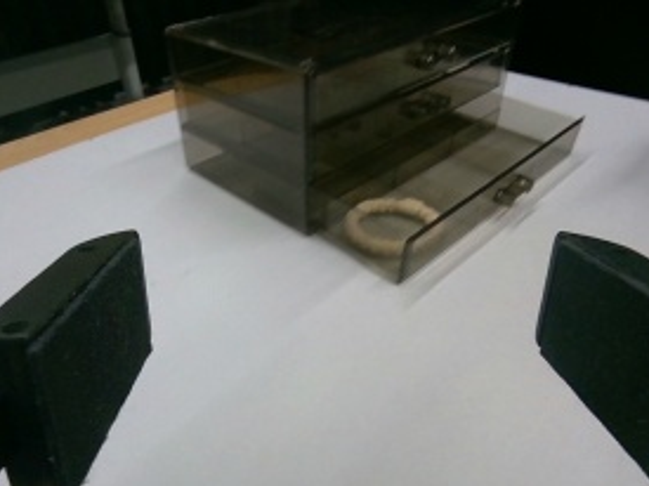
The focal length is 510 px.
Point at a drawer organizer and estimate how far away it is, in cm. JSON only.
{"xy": [352, 126], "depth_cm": 30.8}
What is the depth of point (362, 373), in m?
0.24
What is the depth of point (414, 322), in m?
0.27
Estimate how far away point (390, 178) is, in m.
0.36
